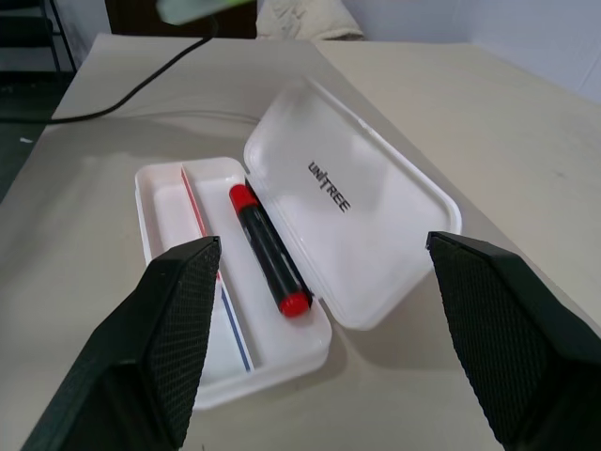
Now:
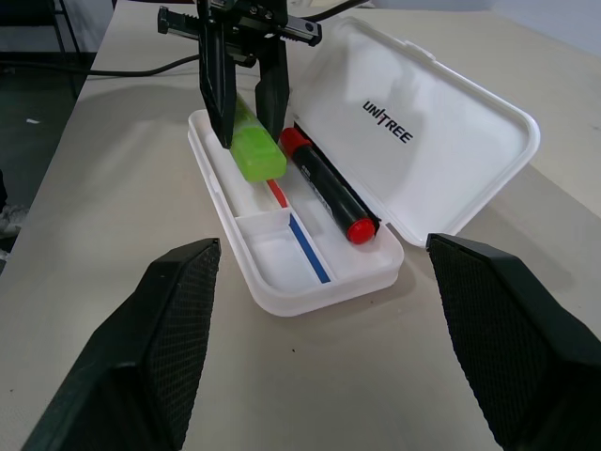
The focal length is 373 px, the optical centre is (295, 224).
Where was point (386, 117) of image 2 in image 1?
[327, 182]
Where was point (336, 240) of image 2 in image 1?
[269, 316]
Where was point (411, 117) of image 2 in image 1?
[351, 185]
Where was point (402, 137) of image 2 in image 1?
[341, 205]
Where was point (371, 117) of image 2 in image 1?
[315, 180]
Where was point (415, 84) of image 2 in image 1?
[354, 151]
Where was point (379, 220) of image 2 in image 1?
[313, 295]
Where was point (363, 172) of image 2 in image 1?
[305, 237]
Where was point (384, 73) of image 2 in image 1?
[328, 135]
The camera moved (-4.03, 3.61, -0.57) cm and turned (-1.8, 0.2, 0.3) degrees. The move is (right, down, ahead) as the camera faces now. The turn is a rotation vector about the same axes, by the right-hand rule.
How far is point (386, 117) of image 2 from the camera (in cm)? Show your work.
Same point in image 1: (327, 182)
Lens distortion: small
With the camera's turn undone = (327, 182) rotated by (1.8, -0.2, -0.3) degrees = (326, 170)
Shift in x = 326 - 386 = -60 px
Pixels from centre = 326 - 295 = 31 px
Depth = (focal length * move right - pixels from centre * move ahead) / shift = (373 * (-4.03) - 31 * (-0.57)) / (-60) = (-1503.19 - (-17.67)) / (-60) = -1485.52 / (-60) = 24.8 cm
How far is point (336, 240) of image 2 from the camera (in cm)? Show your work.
Same point in image 1: (269, 316)
Lens distortion: small
With the camera's turn undone = (269, 316) rotated by (1.8, -0.2, -0.3) degrees = (268, 304)
Shift in x = 268 - 336 = -68 px
Pixels from centre = 268 - 295 = -27 px
Depth = (focal length * move right - pixels from centre * move ahead) / shift = (373 * (-4.03) - (-27) * (-0.57)) / (-68) = (-1503.19 - 15.39) / (-68) = -1518.58 / (-68) = 22.3 cm
